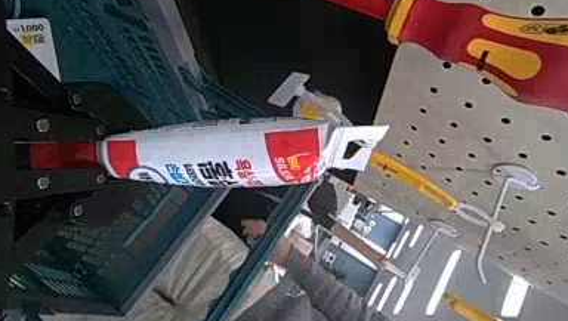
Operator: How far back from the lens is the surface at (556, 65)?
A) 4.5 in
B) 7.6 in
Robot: A) 4.5 in
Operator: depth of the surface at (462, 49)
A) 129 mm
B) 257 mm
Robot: A) 129 mm
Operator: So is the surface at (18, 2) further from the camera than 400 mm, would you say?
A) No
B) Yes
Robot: A) No
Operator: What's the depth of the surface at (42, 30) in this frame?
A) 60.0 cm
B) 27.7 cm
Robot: B) 27.7 cm
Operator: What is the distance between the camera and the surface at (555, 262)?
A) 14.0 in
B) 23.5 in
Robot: A) 14.0 in
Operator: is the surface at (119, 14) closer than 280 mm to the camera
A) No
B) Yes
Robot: B) Yes
